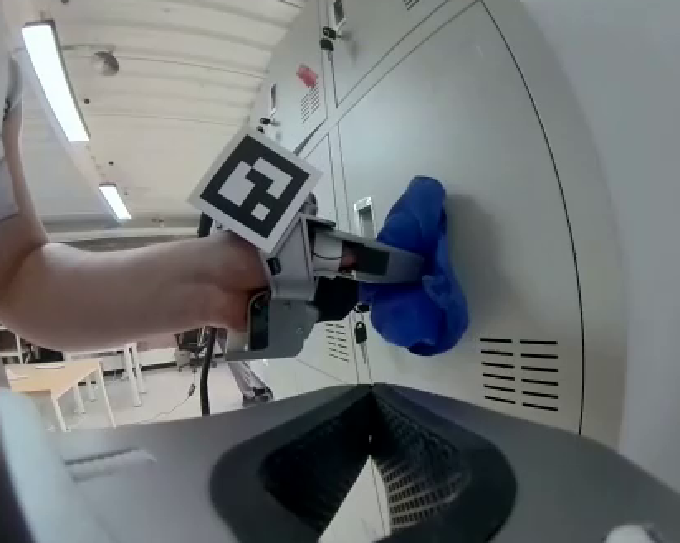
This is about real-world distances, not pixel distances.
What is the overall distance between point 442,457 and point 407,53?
36.0 centimetres

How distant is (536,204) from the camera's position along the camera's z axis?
14.5 cm

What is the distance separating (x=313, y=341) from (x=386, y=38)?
1.714 ft

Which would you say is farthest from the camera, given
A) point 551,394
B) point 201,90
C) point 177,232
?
point 177,232

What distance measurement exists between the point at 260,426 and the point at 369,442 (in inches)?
2.19

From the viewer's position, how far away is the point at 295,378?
0.611 metres

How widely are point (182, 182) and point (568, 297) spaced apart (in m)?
4.127

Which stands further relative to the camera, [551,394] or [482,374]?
[482,374]

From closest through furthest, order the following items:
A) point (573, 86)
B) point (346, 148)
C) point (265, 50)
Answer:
point (573, 86) → point (346, 148) → point (265, 50)

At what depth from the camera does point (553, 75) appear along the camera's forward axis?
0.113 meters

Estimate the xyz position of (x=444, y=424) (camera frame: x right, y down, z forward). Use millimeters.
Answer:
(35, 53, 74)

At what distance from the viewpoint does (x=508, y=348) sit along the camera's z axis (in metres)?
0.172

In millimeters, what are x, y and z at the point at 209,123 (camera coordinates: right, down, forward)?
(-1348, -1462, 2179)

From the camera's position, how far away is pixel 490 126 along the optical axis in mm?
166

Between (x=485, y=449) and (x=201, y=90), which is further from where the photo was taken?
(x=201, y=90)

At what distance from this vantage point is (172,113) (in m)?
1.894

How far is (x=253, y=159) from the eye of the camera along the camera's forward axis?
151mm

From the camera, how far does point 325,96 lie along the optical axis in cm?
39.0

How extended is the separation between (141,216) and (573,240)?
4.927 meters

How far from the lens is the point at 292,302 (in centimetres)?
18.7

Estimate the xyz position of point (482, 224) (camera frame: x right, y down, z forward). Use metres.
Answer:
(0.118, -0.039, 0.186)

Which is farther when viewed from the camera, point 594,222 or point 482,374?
point 482,374

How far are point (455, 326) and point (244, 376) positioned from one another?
3.386 m
